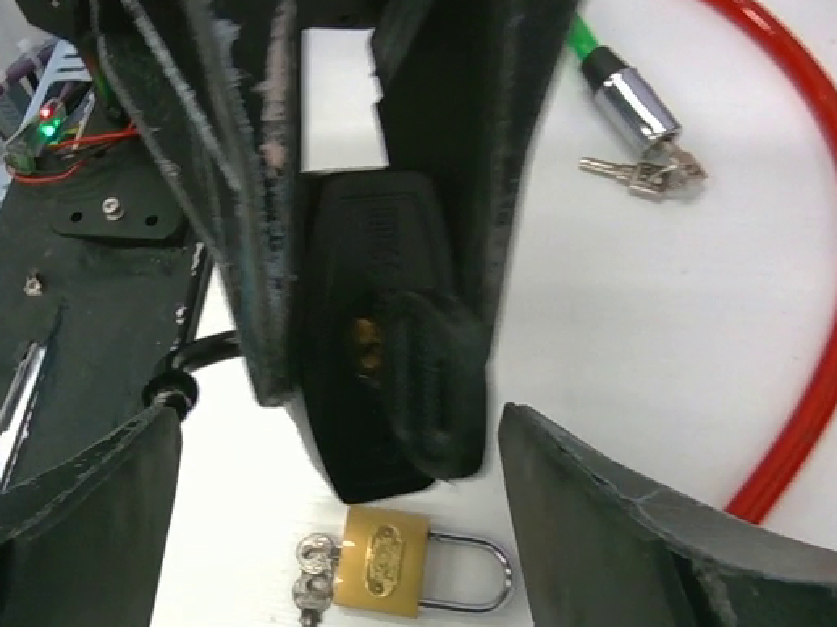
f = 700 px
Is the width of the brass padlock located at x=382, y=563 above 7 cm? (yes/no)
no
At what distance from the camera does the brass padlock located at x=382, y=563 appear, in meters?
Close to 0.256 m.
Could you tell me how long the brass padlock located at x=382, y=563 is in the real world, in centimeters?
I make the brass padlock located at x=382, y=563 about 6.5 cm.
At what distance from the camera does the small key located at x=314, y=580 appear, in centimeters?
It's about 26.7 cm away.
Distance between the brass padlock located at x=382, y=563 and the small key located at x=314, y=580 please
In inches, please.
Around 1.1 in, point to point.
